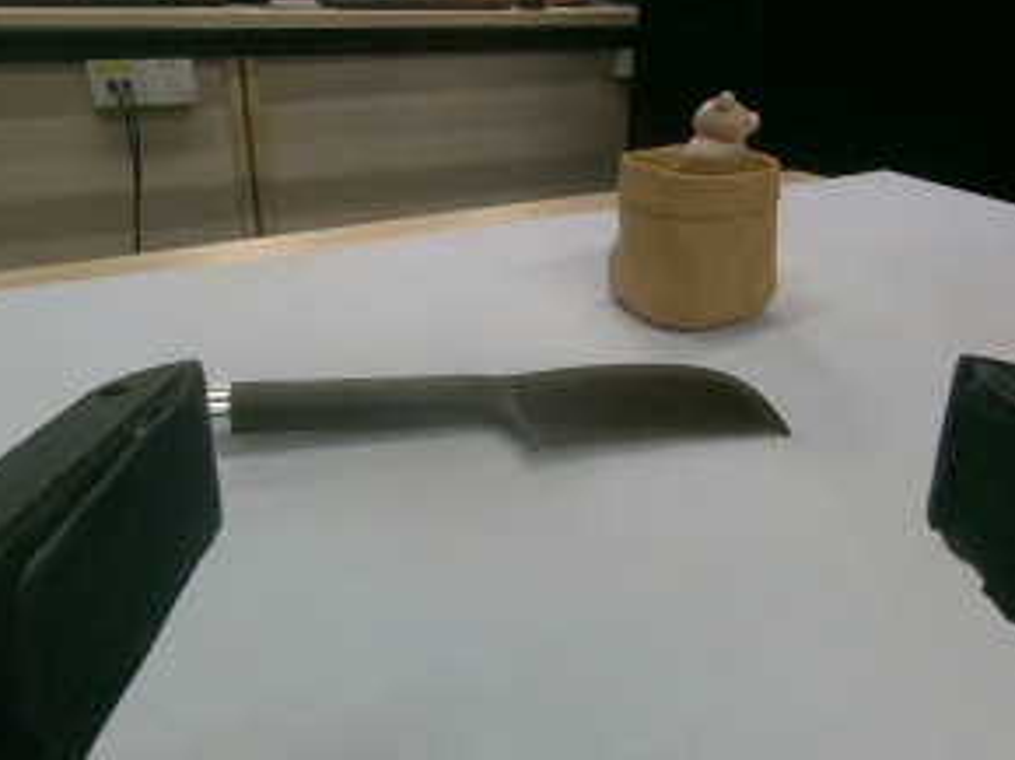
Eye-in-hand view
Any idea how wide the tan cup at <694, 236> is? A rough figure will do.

8 cm

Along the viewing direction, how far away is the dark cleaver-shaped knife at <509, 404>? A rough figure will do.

29 cm

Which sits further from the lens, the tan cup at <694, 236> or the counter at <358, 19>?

the counter

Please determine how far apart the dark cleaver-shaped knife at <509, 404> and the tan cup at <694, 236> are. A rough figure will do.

13 cm

